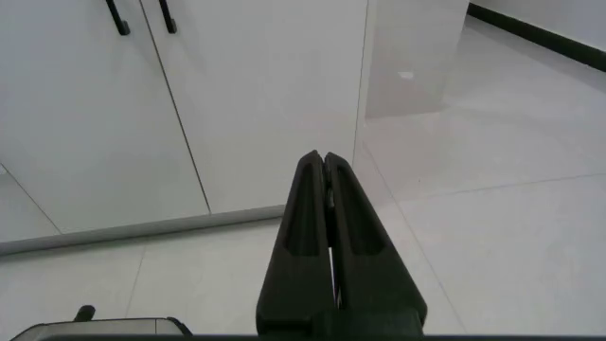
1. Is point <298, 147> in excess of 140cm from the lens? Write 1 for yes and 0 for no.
0
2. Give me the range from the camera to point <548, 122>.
118.2cm
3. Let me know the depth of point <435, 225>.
86.9cm
